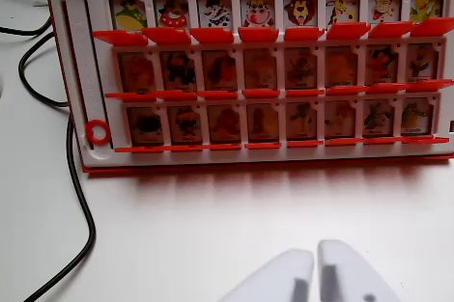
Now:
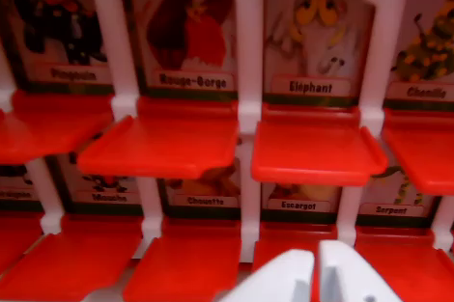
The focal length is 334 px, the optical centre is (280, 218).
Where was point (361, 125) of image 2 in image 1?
[278, 94]
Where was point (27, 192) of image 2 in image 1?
[156, 139]
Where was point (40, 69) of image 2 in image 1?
[171, 87]
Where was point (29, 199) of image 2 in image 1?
[156, 142]
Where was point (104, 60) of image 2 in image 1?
[193, 83]
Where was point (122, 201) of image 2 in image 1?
[193, 139]
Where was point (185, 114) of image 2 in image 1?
[220, 95]
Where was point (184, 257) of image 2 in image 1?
[220, 147]
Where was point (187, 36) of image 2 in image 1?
[221, 73]
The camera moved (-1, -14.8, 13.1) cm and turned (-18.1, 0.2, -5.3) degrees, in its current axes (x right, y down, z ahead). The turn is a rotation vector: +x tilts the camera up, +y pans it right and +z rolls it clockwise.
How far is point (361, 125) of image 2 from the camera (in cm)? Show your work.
In image 1: (278, 94)
Lens distortion: small
Corrected for the turn = (278, 94) rotated by (18.1, -0.2, 5.3) degrees = (296, -47)
Parallax in y = -47 - 125 = -172 px
Pixels from centre = -47 - 218 = -265 px
Depth = (focal length * move down - pixels from centre * move ahead) / parallax = (334 * (-14.8) - (-265) * 13.1) / (-172) = (-4943.2 - (-3471.5)) / (-172) = -1471.7 / (-172) = 8.6 cm
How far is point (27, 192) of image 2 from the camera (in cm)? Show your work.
In image 1: (156, 139)
Lens distortion: small
Corrected for the turn = (156, 139) rotated by (18.1, -0.2, 5.3) degrees = (151, 0)
Parallax in y = 0 - 192 = -192 px
Pixels from centre = 0 - 218 = -218 px
Depth = (focal length * move down - pixels from centre * move ahead) / parallax = (334 * (-14.8) - (-218) * 13.1) / (-192) = (-4943.2 - (-2855.8)) / (-192) = -2087.4 / (-192) = 10.9 cm
